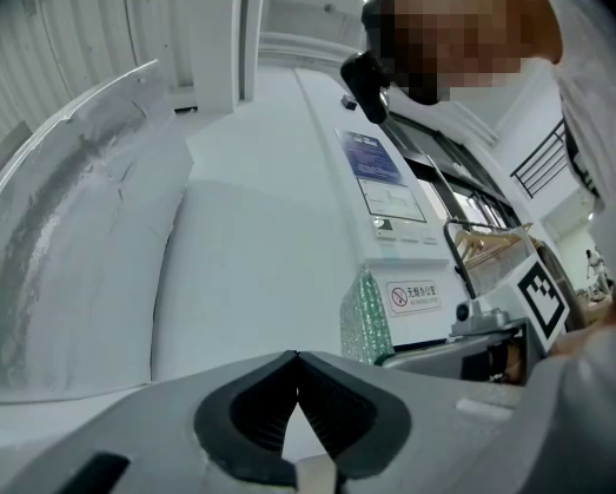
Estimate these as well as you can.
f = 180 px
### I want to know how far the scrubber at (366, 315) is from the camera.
117 mm

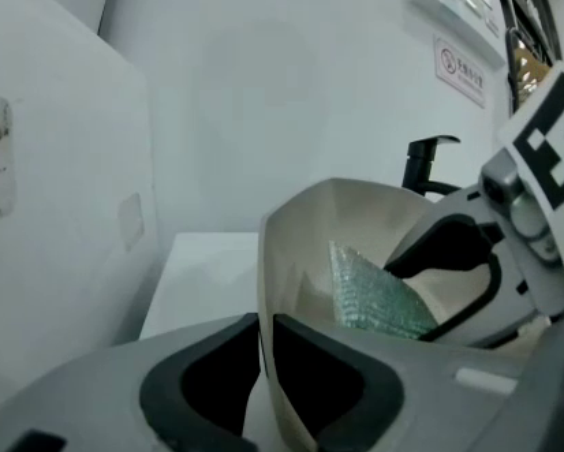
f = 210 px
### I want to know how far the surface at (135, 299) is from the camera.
206 mm

